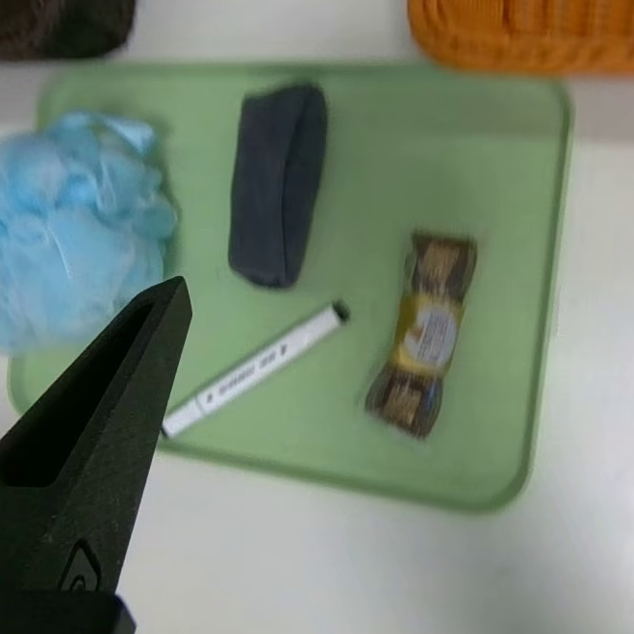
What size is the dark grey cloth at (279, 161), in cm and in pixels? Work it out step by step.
Physical size ~ 12.1 cm
Edge pixels: (264, 286), (288, 87)
Size in the image = sqrt((288 - 264)**2 + (286 - 87)**2) = 200 px
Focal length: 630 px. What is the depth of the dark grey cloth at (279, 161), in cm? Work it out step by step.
Depth = focal length * physical size / size in the image = 630 * 12.1 / 200 = 38.1 cm
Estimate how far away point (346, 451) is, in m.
0.40
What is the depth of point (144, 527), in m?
0.44
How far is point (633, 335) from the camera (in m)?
0.36
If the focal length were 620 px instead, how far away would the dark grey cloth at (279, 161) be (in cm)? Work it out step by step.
Depth = focal length * physical size / size in the image = 620 * 12.1 / 200 = 37.5 cm
